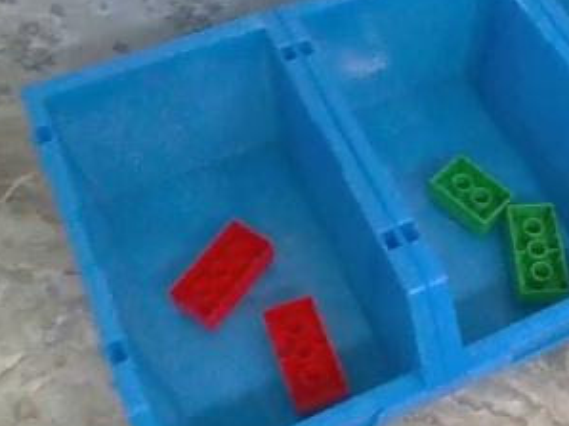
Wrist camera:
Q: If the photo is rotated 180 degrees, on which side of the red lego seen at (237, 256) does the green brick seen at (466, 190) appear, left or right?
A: Left
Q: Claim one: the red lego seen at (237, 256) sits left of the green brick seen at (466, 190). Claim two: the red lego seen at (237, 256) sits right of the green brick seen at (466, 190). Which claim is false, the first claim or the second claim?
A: The second claim
